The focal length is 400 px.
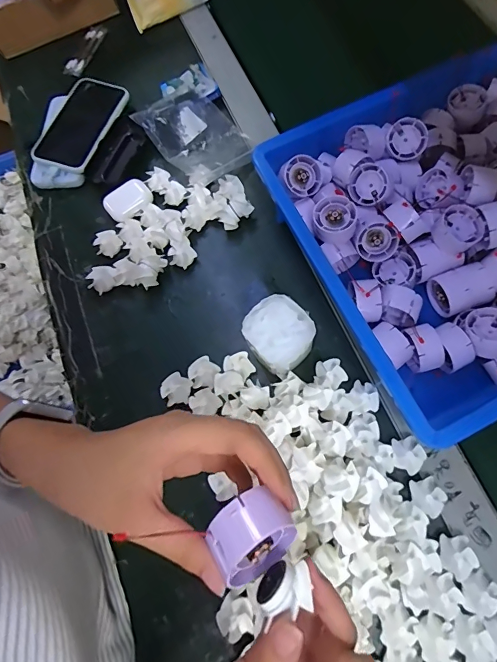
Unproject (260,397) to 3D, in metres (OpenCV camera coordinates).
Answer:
(0.014, 0.066, 0.420)

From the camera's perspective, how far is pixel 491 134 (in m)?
0.441

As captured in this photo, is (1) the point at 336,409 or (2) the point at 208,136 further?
(2) the point at 208,136

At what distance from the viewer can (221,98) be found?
21.77 inches

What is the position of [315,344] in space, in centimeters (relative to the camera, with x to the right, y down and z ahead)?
(7.7, 1.4, 45.2)

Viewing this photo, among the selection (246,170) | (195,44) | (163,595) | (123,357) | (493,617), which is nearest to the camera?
(493,617)

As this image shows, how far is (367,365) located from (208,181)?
11.94 inches

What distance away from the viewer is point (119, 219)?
0.509m

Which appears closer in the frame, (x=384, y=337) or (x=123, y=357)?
(x=384, y=337)

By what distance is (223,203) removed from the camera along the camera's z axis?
48.7 centimetres

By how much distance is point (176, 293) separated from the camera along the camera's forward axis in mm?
484

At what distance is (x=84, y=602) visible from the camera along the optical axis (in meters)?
0.347

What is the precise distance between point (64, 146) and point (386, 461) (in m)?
0.547

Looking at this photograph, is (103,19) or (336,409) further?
(103,19)

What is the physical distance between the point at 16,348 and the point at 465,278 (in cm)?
72.0

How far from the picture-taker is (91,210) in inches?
20.60

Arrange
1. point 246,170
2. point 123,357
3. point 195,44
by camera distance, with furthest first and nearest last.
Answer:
point 195,44, point 246,170, point 123,357

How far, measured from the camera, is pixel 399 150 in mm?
443

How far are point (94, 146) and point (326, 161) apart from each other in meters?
0.310

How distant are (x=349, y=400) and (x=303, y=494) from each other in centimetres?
10.4

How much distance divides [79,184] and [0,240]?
12.60 inches

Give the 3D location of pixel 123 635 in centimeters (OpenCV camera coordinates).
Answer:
(-11.6, 28.7, 43.0)

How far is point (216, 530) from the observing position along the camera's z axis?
23.3cm
